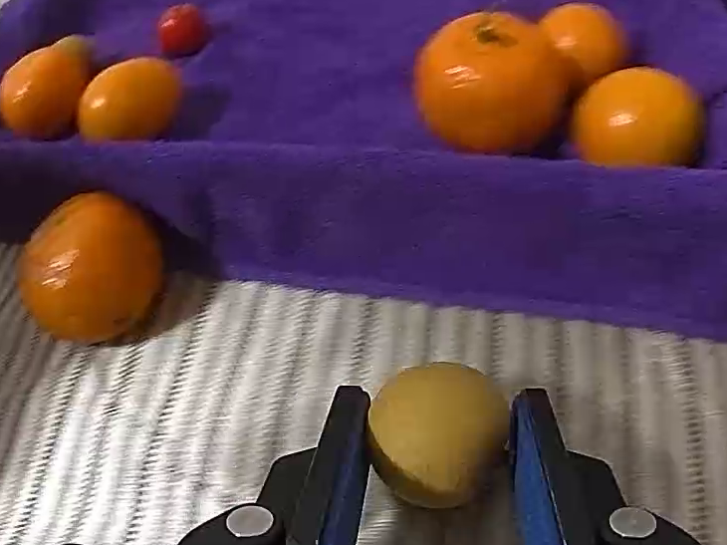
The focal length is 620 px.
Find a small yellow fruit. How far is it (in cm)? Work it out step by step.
Pixel: (437, 423)
Edge pixels: (369, 434), (506, 434)
Size in the image = 506 - 369 = 137 px
Physical size: about 2.5 cm
Distance from the camera = focal length * physical size / size in the image = 620 * 2.5 / 137 = 11.3 cm
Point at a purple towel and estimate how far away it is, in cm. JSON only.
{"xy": [299, 167], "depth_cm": 14.0}
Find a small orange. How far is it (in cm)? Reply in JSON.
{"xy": [89, 275], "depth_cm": 13.7}
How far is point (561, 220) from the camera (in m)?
0.134
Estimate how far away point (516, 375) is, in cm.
14.1
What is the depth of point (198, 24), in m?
0.243
